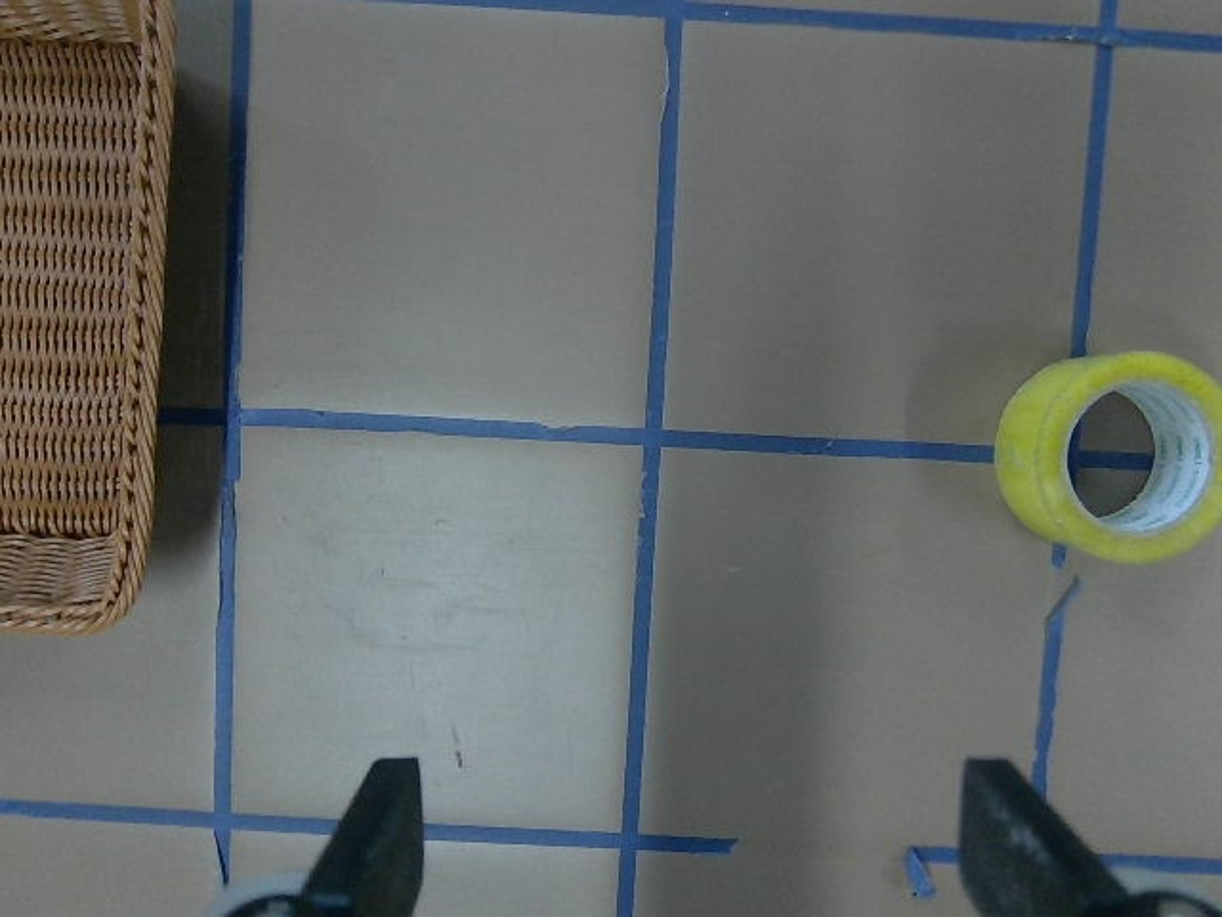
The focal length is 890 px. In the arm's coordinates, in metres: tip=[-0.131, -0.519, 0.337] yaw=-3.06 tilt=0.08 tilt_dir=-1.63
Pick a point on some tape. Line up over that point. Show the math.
Tape: pixel (1173, 514)
Going straight down, the gripper lands at: (636, 541)
Offset right in the picture ≈ 0.287 m
Offset up in the picture ≈ 0.014 m
Picture right, in the arm's axes = (cos(yaw), sin(yaw)) = (cos(-3.06), sin(-3.06)) = (-0.997, -0.082)
Picture up, in the arm's axes = (-sin(yaw), cos(yaw)) = (0.082, -0.997)
Move = offset right · picture right + offset up · picture up = 0.287 · (-0.997, -0.082) + 0.014 · (0.082, -0.997) = (-0.285, -0.037) m
Target = tip + move = (-0.131, -0.519) + (-0.285, -0.037) = (-0.416, -0.556) m
Distance to move = √((-0.285)² + (-0.037)²) = 0.287 m
Lined up before moving (within 0.02 m)? 0.287 ≥ 0.02, so no
